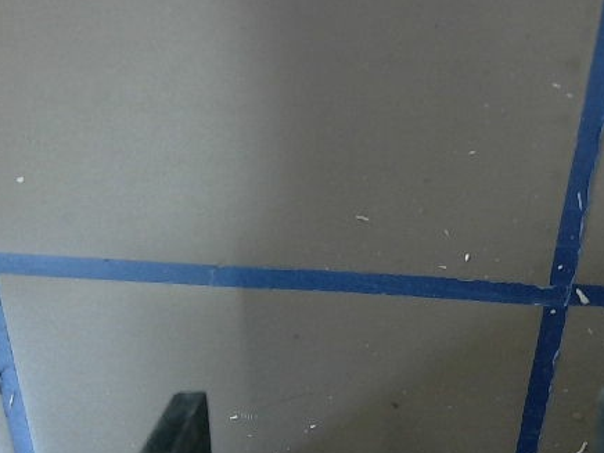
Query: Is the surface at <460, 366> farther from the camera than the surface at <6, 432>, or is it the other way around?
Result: the surface at <6, 432>
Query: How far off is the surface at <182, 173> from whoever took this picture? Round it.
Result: 26 centimeters
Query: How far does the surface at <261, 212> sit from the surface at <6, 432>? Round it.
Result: 18 centimeters
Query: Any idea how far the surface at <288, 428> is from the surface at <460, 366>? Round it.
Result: 9 centimeters
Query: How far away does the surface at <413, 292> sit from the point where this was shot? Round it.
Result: 26 centimeters
